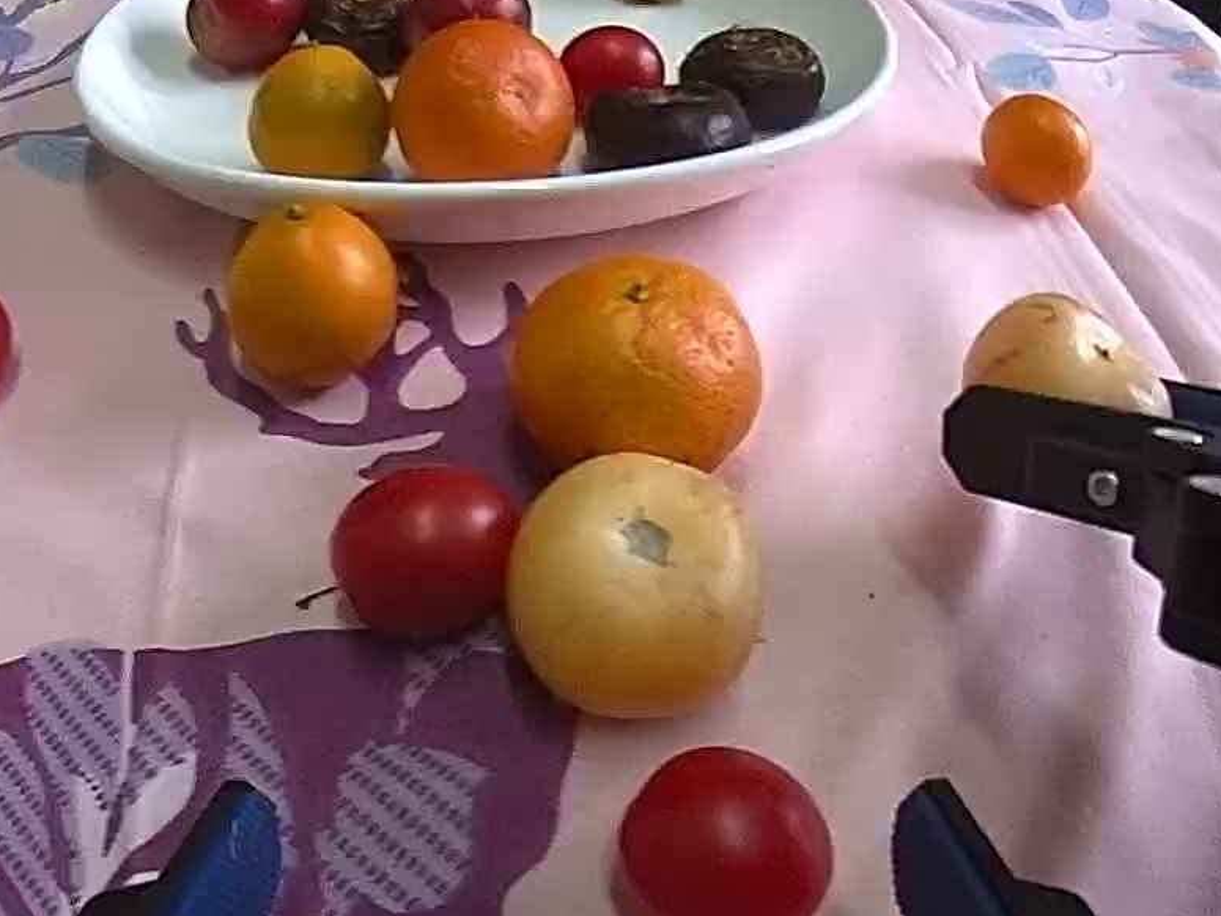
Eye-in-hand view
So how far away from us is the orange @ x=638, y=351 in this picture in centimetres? ~16.4 cm
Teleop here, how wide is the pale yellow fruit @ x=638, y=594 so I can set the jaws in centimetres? ~3.9 cm
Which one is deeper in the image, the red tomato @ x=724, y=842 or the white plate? The white plate
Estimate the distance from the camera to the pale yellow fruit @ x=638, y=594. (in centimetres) ~14.2 cm
